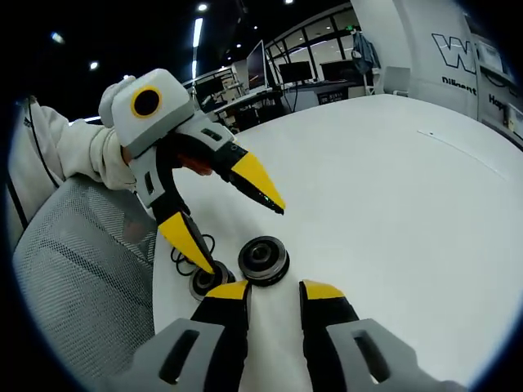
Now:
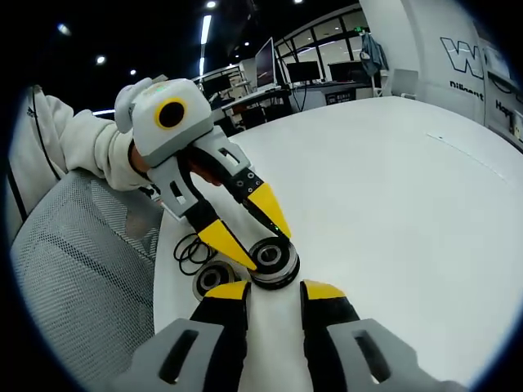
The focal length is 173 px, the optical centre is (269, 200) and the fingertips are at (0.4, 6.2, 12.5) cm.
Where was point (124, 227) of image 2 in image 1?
[122, 232]
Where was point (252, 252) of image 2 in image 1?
[244, 251]
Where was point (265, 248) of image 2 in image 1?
[256, 247]
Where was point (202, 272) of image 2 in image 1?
[197, 272]
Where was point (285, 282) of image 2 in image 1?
[276, 278]
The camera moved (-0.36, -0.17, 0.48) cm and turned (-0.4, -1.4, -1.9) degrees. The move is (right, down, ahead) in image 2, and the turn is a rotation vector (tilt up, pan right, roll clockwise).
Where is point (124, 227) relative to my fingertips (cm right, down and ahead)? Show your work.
In image 1: (122, 232)
Lens distortion: too large to triangulate
Depth by eye ≈ 21.3 cm
Right of the camera ≈ -24.4 cm
Down from the camera ≈ 4.5 cm
From the fingertips = (right, down, depth) − fingertips = (-24.4, 4.5, 21.3) − (0.4, 6.2, 12.5) = (-24.8, -1.7, 8.8) cm
Is that point where the fingertips would close? no
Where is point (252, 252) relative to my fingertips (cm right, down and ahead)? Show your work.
In image 1: (244, 251)
Lens distortion: small
With the camera's turn undone = (244, 251) rotated by (0.4, 1.4, 1.9) degrees = (247, 249)
Shift in x = 247 − 252 = -5 px, too small to triangulate
Depth by eye ≈ 13.5 cm
Right of the camera = (x − centre x) × depth / focal length = (252 − 269) × 13.5 / 173 = -1.3 cm
Down from the camera = (y − centre y) × depth / focal length = (252 − 200) × 13.5 / 173 = 4.1 cm
From the fingertips = (right, down, depth) − fingertips = (-1.3, 4.1, 13.5) − (0.4, 6.2, 12.5) = (-1.7, -2.1, 1.0) cm
Is that point where the fingertips would close? no
